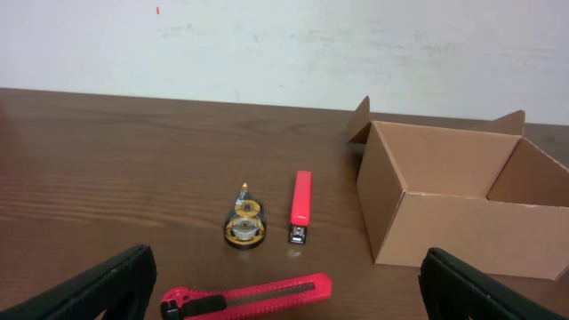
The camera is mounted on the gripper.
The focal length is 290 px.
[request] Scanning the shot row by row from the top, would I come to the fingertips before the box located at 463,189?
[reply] No.
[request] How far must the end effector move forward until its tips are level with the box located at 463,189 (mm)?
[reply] It's 271 mm.
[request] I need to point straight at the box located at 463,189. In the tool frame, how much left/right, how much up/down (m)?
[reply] It's 0.246 m right and 0.140 m down in the gripper's frame.
